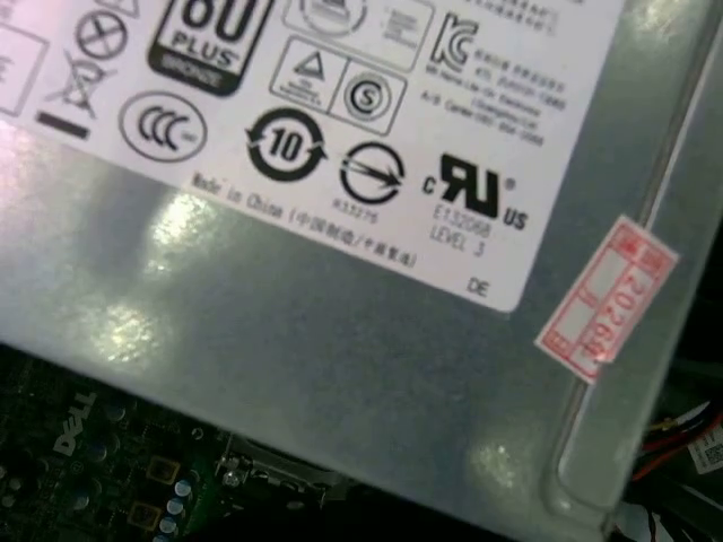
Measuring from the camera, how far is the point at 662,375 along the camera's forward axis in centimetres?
4.2

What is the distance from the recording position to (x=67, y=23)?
0.040m

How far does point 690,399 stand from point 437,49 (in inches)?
8.36

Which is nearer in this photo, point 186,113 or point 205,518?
point 186,113

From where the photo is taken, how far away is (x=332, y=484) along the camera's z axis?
0.174m

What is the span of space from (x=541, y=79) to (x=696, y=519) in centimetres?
17.4

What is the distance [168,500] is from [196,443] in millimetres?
22

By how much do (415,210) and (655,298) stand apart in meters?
0.025

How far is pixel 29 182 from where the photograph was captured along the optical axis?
39 mm

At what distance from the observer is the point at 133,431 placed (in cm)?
17.5

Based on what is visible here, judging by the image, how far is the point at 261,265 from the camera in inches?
1.60

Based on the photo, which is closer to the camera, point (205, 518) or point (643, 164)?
point (643, 164)

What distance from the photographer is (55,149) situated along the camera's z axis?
0.131ft

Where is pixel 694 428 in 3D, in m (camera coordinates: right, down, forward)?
(0.107, 0.049, 0.142)

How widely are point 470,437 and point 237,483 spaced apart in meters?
0.161

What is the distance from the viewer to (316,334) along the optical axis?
41 mm

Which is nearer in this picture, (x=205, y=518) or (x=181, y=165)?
(x=181, y=165)

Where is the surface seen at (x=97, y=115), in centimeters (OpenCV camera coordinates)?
(-2.4, -1.5, 4.0)

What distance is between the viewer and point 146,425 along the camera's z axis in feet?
0.576

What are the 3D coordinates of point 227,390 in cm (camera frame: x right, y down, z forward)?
(-1.2, 1.0, 4.0)

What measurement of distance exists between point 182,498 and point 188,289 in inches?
6.43
